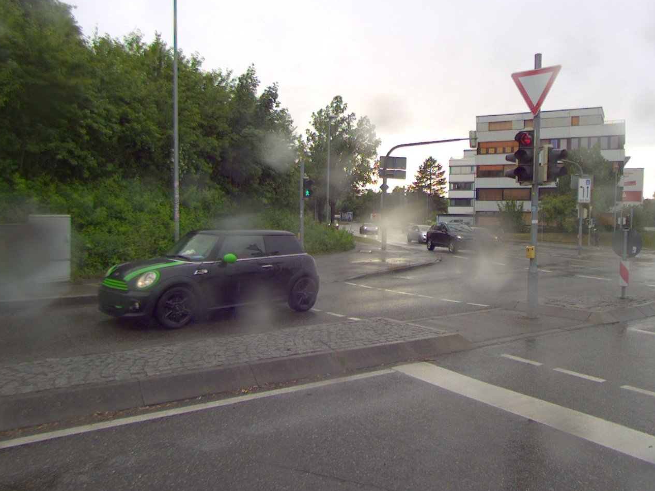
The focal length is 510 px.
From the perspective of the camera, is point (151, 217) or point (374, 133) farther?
point (374, 133)

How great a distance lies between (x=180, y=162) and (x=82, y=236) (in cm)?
663

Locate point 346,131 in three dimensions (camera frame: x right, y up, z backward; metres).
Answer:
(1.76, 10.02, -46.35)

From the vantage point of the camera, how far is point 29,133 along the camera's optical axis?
46.2 feet

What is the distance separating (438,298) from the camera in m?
10.2

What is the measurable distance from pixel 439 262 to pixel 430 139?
11938 mm

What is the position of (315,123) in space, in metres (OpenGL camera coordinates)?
(-1.15, 11.66, -50.01)

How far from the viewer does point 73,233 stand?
1362 cm

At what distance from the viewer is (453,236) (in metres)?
28.5

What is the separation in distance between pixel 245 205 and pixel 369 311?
1367 centimetres

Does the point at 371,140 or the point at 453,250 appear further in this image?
the point at 371,140

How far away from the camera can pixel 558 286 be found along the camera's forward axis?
1292 cm

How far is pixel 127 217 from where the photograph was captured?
15178mm

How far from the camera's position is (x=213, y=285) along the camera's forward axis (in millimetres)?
7717

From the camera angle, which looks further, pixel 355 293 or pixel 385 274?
pixel 385 274

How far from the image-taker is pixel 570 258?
10494 mm

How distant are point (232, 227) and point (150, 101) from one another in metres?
5.29

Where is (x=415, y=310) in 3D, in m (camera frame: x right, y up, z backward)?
(1.53, -1.08, -8.79)

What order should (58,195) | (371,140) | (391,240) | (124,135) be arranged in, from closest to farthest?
(58,195), (124,135), (391,240), (371,140)

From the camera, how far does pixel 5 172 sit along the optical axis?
1372 cm

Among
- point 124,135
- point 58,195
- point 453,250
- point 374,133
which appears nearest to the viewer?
point 58,195

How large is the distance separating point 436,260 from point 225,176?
10.00 metres

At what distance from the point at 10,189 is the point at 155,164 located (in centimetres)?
654
